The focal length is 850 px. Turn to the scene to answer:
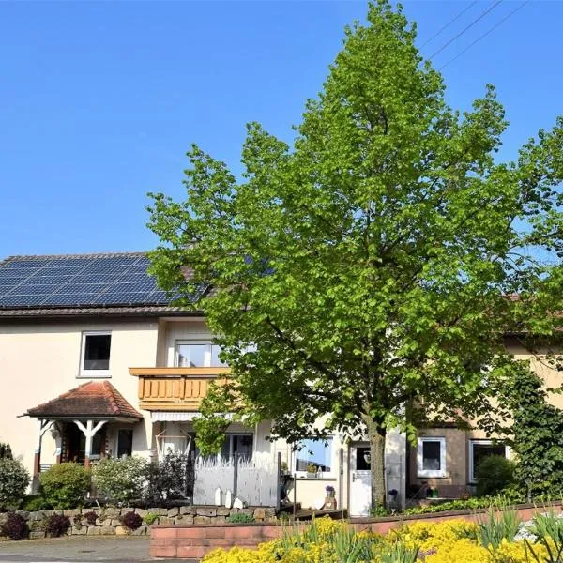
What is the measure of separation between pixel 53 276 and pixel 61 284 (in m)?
1.37

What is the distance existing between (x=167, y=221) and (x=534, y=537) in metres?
10.6

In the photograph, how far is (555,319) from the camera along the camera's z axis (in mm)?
16797

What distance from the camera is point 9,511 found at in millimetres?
23828

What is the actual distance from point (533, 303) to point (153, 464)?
532 inches

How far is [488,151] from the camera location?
1791 centimetres

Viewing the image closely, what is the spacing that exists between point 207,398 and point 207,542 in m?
4.41

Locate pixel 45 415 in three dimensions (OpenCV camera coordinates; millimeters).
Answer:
(-7651, 4335, 27672)

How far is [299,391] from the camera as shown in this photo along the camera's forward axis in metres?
18.3

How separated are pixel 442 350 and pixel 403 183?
10.9 ft

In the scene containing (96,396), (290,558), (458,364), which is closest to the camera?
(290,558)

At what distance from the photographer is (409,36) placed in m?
18.4

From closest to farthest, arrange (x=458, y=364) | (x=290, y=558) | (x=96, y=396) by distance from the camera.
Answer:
(x=290, y=558) → (x=458, y=364) → (x=96, y=396)

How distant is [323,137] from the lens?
18.1 metres

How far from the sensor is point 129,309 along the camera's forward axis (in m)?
29.5

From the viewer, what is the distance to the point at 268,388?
18.0 metres

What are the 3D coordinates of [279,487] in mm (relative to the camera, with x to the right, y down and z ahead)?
(-68, 5953, 24672)

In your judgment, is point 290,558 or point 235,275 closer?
point 290,558

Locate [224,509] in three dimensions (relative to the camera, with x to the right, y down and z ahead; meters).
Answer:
(-1.61, 6.44, 24.14)

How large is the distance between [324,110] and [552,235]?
17.5ft

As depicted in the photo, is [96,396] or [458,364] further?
[96,396]

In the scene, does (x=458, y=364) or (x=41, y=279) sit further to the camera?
(x=41, y=279)

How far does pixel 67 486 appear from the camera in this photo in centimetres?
2497
